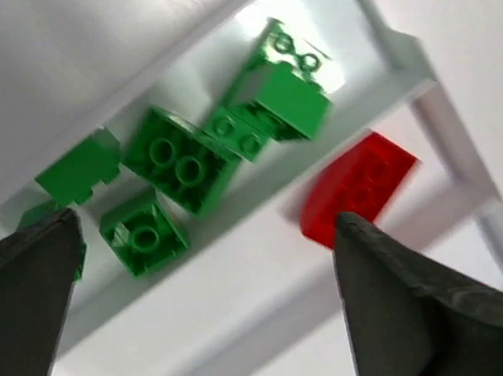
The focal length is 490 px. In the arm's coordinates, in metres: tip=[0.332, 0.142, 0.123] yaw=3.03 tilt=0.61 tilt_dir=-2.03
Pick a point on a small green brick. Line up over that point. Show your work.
Small green brick: pixel (90, 164)
Going straight down, the gripper lands at: (169, 145)
Gap right in the image: about -0.036 m
Gap up in the image: about -0.003 m
Image right, in the arm's axes = (cos(yaw), sin(yaw)) = (cos(3.03), sin(3.03)) = (-0.994, 0.111)
Image up, in the arm's axes = (-sin(yaw), cos(yaw)) = (-0.111, -0.994)
Move = gap right * image right + gap up * image up = -0.036 * (-0.994, 0.111) + (-0.003) * (-0.111, -0.994) = (0.036, -0.001) m
Goal = tip + move = (0.332, 0.142) + (0.036, -0.001) = (0.368, 0.141) m
Distance to move = sqrt(0.036^2 + (-0.001)^2) = 0.036 m
Lined up already (within 0.02 m)? 0.036 >= 0.02, so no
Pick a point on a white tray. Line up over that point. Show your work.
White tray: pixel (154, 349)
Going straight down, the gripper lands at: (169, 145)
Gap right in the image: about -0.011 m
Gap up in the image: about -0.130 m
Image right, in the arm's axes = (cos(yaw), sin(yaw)) = (cos(3.03), sin(3.03)) = (-0.994, 0.111)
Image up, in the arm's axes = (-sin(yaw), cos(yaw)) = (-0.111, -0.994)
Move = gap right * image right + gap up * image up = -0.011 * (-0.994, 0.111) + (-0.130) * (-0.111, -0.994) = (0.025, 0.128) m
Goal = tip + move = (0.332, 0.142) + (0.025, 0.128) = (0.357, 0.270) m
Distance to move = sqrt(0.025^2 + 0.128^2) = 0.130 m
Lined up already (within 0.02 m)? 0.130 >= 0.02, so no
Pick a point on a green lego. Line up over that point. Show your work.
Green lego: pixel (138, 229)
Going straight down, the gripper lands at: (169, 145)
Gap right in the image: about -0.017 m
Gap up in the image: about -0.040 m
Image right, in the arm's axes = (cos(yaw), sin(yaw)) = (cos(3.03), sin(3.03)) = (-0.994, 0.111)
Image up, in the arm's axes = (-sin(yaw), cos(yaw)) = (-0.111, -0.994)
Move = gap right * image right + gap up * image up = -0.017 * (-0.994, 0.111) + (-0.040) * (-0.111, -0.994) = (0.021, 0.038) m
Goal = tip + move = (0.332, 0.142) + (0.021, 0.038) = (0.353, 0.180) m
Distance to move = sqrt(0.021^2 + 0.038^2) = 0.043 m
Lined up already (within 0.02 m)? 0.043 >= 0.02, so no
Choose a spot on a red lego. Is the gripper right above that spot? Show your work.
Red lego: pixel (359, 183)
Going straight down, the gripper lands at: (169, 145)
Gap right in the image: about 0.095 m
Gap up in the image: about -0.025 m
Image right, in the arm's axes = (cos(yaw), sin(yaw)) = (cos(3.03), sin(3.03)) = (-0.994, 0.111)
Image up, in the arm's axes = (-sin(yaw), cos(yaw)) = (-0.111, -0.994)
Move = gap right * image right + gap up * image up = 0.095 * (-0.994, 0.111) + (-0.025) * (-0.111, -0.994) = (-0.092, 0.035) m
Goal = tip + move = (0.332, 0.142) + (-0.092, 0.035) = (0.240, 0.177) m
Distance to move = sqrt((-0.092)^2 + 0.035^2) = 0.098 m
Lined up (within 0.02 m)? 0.098 >= 0.02, so no
